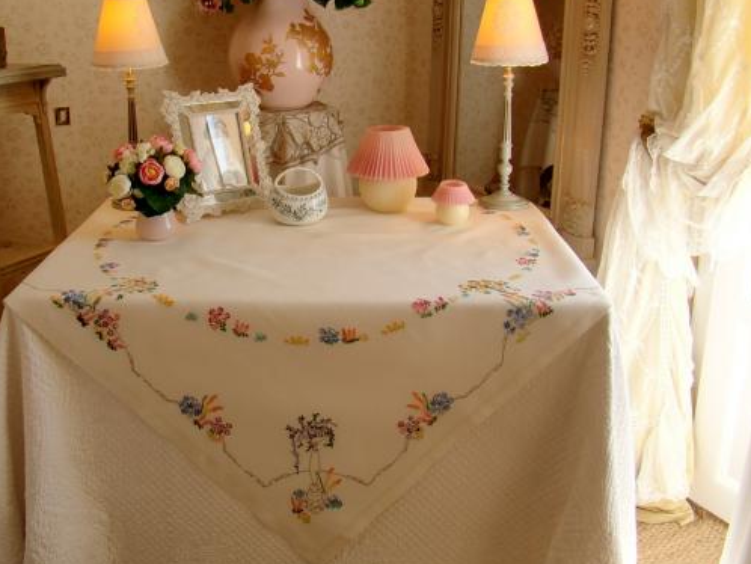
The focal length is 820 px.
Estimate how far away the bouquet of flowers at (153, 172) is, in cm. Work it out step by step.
Opposite edges: (106, 183), (201, 183)
Actual size ≈ 21.1 cm
Size in pixels = 201 − 106 = 95 px
Distance from the camera = focal length × actual size / size in pixels = 820 × 21.1 / 95 = 182.1 cm
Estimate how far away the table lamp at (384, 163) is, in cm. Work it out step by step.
Opposite edges: (388, 125), (388, 213)
Actual size ≈ 21.2 cm
Size in pixels = 213 − 125 = 88 px
Distance from the camera = focal length × actual size / size in pixels = 820 × 21.2 / 88 = 197.5 cm
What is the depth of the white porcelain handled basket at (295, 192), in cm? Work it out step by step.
Opposite edges: (299, 165), (299, 226)
Actual size ≈ 14.3 cm
Size in pixels = 226 − 165 = 61 px
Distance from the camera = focal length × actual size / size in pixels = 820 × 14.3 / 61 = 192.2 cm
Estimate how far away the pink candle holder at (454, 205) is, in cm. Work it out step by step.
Opposite edges: (454, 179), (454, 226)
Actual size ≈ 11.0 cm
Size in pixels = 226 − 179 = 47 px
Distance from the camera = focal length × actual size / size in pixels = 820 × 11.0 / 47 = 191.9 cm
